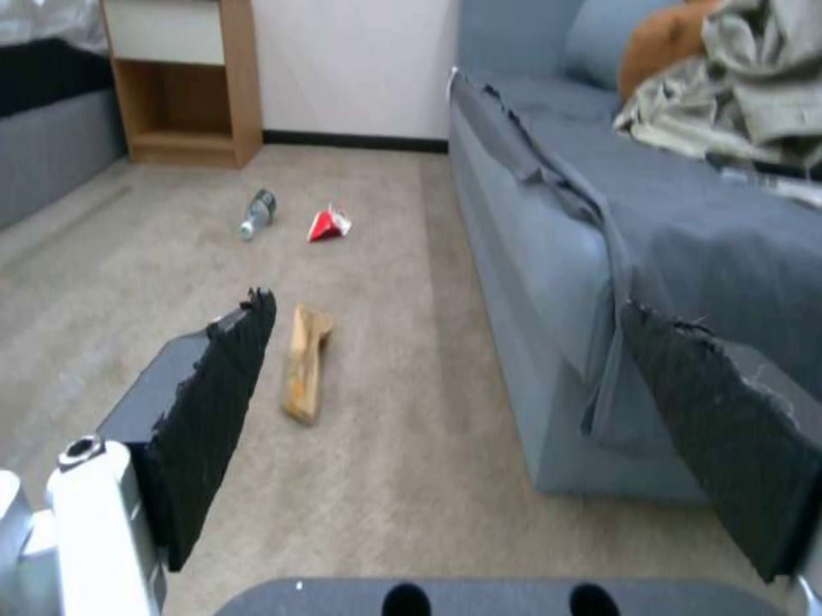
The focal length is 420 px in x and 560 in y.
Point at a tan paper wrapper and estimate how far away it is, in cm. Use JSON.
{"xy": [305, 373], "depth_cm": 65.2}
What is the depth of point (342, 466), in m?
0.593
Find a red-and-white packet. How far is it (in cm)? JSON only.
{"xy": [328, 224], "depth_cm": 115.6}
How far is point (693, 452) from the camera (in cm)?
9.4
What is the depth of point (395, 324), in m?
0.862
